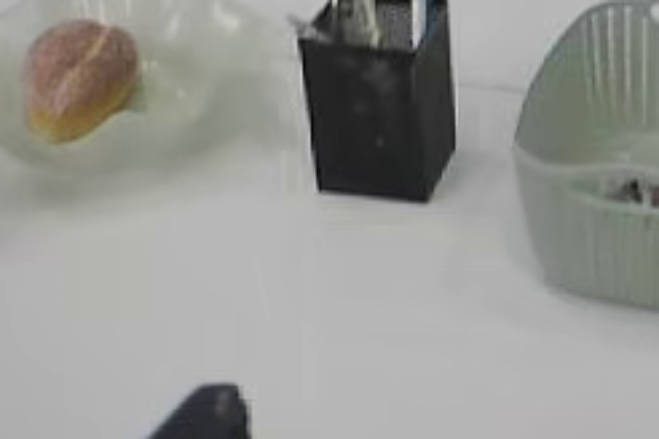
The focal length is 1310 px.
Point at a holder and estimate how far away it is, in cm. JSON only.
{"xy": [381, 100], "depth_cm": 76.2}
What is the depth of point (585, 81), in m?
0.809
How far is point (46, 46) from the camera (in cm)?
85.7
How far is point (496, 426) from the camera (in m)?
0.632
